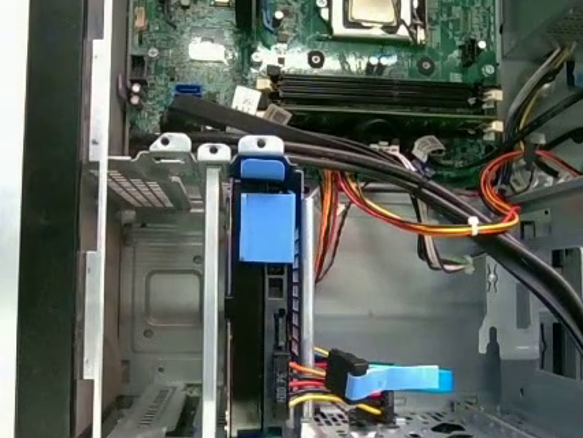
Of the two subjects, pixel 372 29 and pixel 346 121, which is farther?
pixel 372 29

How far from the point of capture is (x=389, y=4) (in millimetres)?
366

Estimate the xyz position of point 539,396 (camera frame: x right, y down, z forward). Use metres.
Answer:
(0.145, 0.103, 0.310)

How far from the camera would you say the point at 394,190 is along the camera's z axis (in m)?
0.370

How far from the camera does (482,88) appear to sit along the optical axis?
0.358 m

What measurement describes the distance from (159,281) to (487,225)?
202 millimetres

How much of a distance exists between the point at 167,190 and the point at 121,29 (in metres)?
0.119

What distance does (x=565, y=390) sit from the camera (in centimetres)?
28.5

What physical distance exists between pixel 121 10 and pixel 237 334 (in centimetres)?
22.5

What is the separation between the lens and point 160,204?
1.064 ft

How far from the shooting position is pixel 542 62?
38.8cm

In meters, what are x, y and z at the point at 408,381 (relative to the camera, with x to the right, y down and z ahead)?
(0.040, 0.056, 0.184)

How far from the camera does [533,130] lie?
0.362 metres

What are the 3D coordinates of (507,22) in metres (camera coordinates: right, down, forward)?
(0.149, -0.136, 0.386)

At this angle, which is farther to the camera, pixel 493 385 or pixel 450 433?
pixel 493 385

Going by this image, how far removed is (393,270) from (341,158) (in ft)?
0.371

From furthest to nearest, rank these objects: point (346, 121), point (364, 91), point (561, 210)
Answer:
point (364, 91) > point (346, 121) > point (561, 210)

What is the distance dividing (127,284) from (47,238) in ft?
0.560

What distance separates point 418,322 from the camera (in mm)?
366

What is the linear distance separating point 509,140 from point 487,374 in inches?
6.19

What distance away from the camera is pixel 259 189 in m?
0.208

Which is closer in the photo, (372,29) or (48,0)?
(48,0)

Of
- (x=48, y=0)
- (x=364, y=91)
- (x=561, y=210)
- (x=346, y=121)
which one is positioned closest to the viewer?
(x=48, y=0)
